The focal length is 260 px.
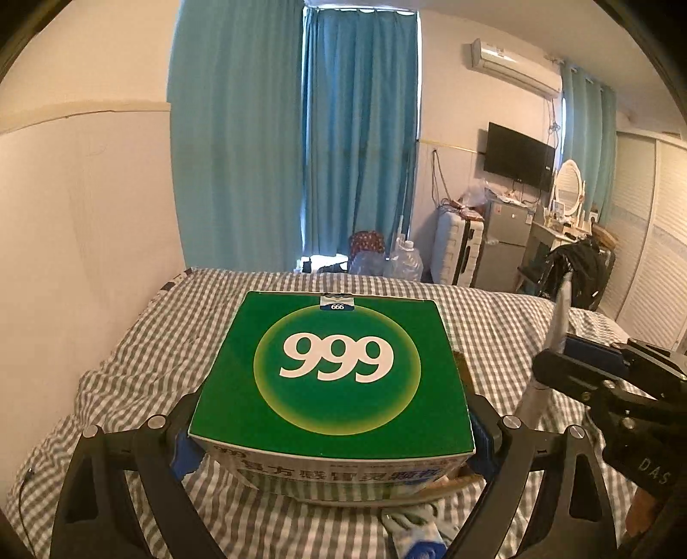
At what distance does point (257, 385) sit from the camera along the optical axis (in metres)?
0.08

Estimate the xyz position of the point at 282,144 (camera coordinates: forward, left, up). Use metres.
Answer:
(1.511, 0.332, 0.977)

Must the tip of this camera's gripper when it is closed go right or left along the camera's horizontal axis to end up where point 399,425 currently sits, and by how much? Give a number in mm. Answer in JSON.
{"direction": "right", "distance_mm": 20}

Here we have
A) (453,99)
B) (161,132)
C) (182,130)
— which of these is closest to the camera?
(161,132)

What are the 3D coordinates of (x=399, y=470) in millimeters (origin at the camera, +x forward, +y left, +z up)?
(67, -21, -55)

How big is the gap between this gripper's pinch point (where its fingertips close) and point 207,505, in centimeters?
29.3

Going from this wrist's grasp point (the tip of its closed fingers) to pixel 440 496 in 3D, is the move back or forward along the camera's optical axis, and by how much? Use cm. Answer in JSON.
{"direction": "forward", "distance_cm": 10.4}

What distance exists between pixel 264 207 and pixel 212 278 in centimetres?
86.7

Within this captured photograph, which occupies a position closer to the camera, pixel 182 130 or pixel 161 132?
pixel 161 132

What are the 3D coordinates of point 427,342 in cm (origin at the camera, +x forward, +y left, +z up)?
(9.7, -3.6, -1.8)

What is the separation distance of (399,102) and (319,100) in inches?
25.70

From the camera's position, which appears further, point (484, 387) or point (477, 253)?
point (477, 253)

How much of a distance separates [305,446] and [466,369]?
31.8 cm

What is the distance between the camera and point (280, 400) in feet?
0.25

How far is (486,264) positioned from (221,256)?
1804mm

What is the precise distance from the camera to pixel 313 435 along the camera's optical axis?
6.8cm

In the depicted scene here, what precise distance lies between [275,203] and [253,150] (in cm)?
43.4

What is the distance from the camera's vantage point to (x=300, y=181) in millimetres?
2030

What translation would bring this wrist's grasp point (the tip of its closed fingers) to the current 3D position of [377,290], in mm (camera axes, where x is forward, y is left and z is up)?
(496, -105, 44)

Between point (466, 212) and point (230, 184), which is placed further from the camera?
point (466, 212)

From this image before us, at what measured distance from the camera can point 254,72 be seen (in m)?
0.92

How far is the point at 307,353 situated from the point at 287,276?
0.61 meters

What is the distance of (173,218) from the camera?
0.61 m

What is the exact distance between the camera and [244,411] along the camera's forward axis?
7.3 cm

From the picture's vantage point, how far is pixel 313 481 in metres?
0.08

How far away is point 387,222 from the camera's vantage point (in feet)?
7.46

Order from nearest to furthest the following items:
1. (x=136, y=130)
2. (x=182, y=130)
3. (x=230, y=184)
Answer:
(x=136, y=130) → (x=182, y=130) → (x=230, y=184)
